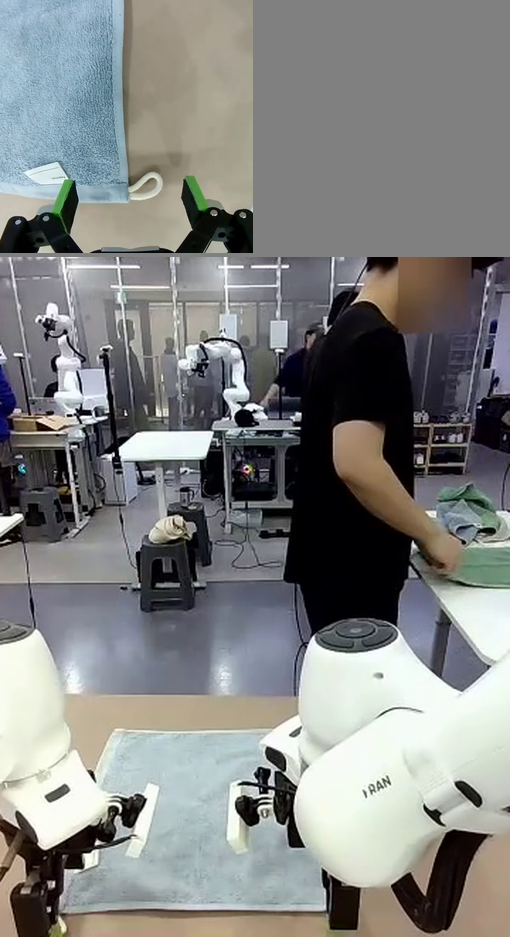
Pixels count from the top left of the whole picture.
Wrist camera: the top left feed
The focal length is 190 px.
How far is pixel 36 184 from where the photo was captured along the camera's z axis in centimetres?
16.7

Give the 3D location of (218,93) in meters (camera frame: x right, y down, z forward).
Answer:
(0.070, -0.025, 0.134)

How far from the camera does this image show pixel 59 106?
0.462ft

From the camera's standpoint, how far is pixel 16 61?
0.129m

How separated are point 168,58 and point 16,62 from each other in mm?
118

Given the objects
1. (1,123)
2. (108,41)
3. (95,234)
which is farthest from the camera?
(95,234)

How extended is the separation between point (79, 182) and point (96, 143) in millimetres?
43

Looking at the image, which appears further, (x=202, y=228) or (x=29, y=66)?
(x=29, y=66)

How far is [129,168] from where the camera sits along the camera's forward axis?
0.516ft

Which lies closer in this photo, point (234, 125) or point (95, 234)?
point (234, 125)

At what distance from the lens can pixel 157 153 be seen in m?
0.152

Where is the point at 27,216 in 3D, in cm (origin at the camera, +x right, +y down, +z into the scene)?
(-11.7, 10.5, 18.7)

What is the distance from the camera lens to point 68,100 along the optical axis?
0.456 ft

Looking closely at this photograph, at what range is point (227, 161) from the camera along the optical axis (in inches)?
6.03

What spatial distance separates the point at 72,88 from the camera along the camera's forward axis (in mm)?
136

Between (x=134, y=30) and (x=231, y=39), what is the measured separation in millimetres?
73

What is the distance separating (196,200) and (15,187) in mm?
173

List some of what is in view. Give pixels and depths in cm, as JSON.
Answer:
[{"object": "small white label", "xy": [46, 174], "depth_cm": 16.2}]
